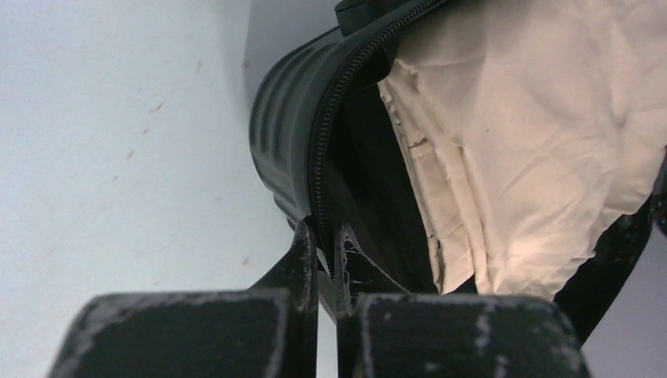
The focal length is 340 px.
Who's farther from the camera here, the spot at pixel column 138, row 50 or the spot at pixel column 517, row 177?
the spot at pixel column 517, row 177
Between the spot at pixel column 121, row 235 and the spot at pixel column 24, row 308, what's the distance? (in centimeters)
5.7 centimeters
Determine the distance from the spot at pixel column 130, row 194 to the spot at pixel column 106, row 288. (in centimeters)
6.0 centimeters
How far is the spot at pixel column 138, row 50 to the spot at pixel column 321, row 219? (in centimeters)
14.0 centimeters
